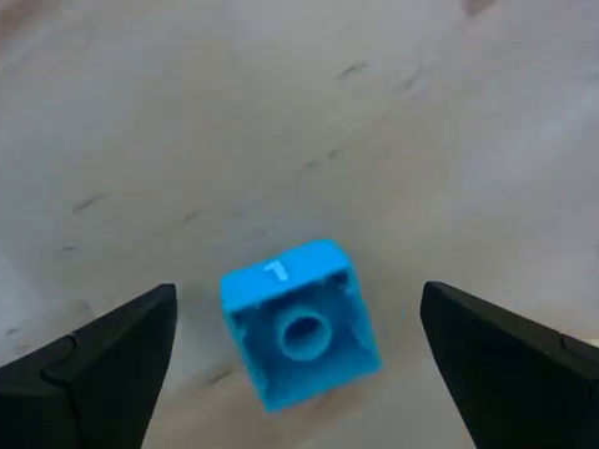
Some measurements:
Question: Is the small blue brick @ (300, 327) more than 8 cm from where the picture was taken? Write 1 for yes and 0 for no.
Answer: 1

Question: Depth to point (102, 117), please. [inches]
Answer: 4 in

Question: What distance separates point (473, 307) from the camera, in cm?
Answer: 9 cm

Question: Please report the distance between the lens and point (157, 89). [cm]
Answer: 9 cm

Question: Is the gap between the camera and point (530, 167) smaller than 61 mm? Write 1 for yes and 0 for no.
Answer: 0

